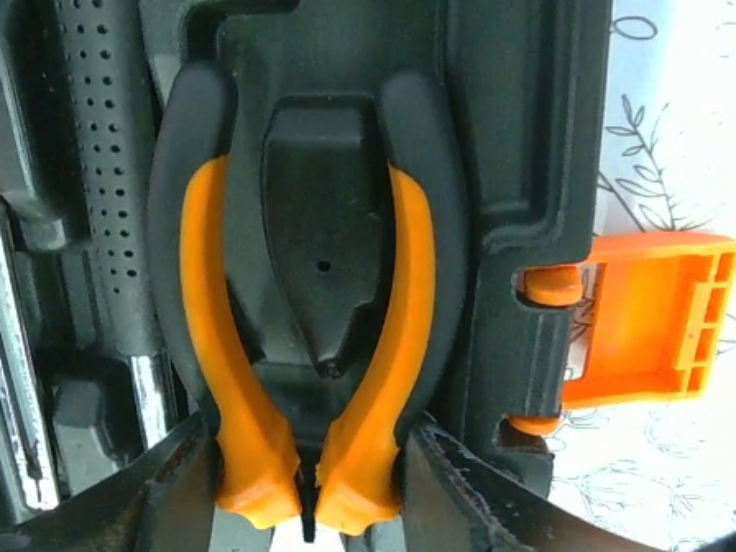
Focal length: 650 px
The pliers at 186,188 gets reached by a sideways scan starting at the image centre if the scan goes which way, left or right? Left.
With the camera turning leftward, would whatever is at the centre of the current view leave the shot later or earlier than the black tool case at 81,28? Earlier.
